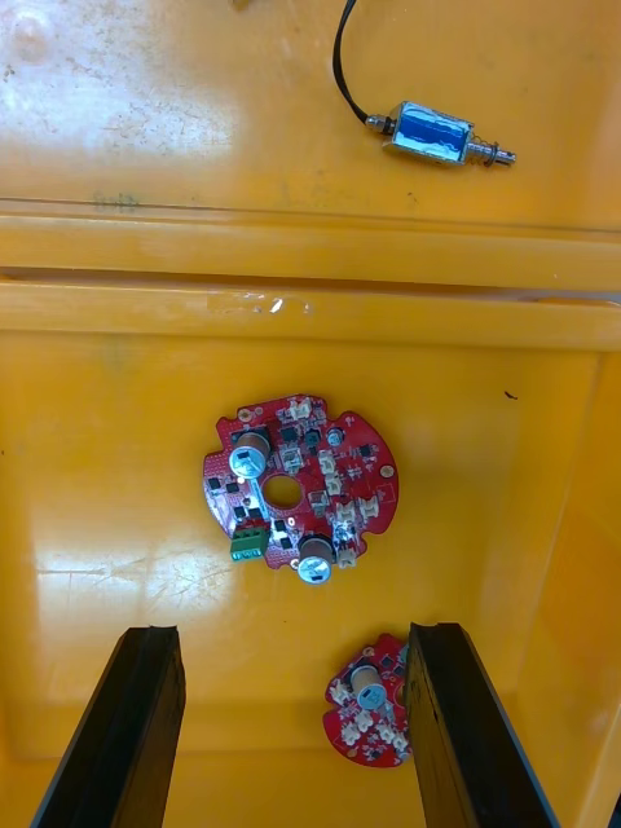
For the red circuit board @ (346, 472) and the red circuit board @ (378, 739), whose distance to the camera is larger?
The red circuit board @ (378, 739)
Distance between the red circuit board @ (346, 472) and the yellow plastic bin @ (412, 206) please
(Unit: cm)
Around 11.8 centimeters
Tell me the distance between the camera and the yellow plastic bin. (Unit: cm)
Around 20.9 centimeters
